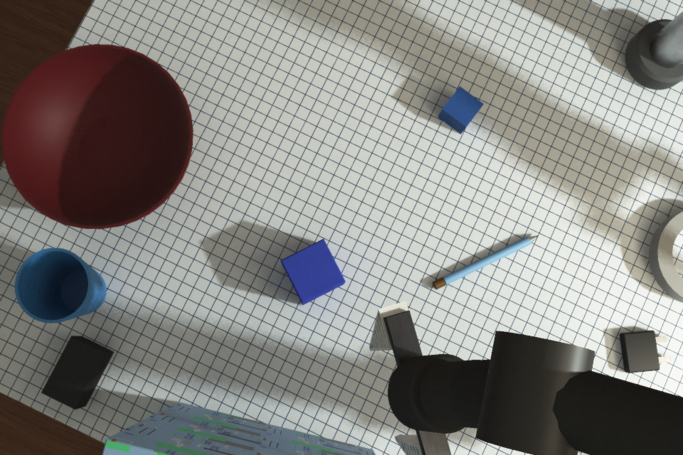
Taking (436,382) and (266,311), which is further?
(266,311)

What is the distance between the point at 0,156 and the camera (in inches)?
61.51

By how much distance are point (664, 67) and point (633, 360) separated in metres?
0.33

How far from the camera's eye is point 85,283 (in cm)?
88.8

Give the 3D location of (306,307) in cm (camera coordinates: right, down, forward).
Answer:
(-3.9, 8.8, 89.8)

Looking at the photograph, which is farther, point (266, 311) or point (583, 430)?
point (266, 311)

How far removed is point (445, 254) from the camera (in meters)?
0.91

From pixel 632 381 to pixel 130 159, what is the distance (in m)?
0.61

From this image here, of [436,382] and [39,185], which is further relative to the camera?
[39,185]

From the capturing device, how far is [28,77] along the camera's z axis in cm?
84.2

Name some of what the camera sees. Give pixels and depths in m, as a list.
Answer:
- bowl (97, 136): 0.909 m
- pen (483, 261): 0.903 m

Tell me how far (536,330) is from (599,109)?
0.873 ft

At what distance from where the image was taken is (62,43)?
1.60 meters

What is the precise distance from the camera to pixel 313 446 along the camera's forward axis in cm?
78.9

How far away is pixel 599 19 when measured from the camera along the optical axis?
956 mm

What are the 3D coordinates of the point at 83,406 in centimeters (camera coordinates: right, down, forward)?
(-27.2, 18.9, 86.3)

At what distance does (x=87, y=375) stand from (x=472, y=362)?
1.490 feet

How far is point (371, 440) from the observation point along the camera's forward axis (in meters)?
0.88
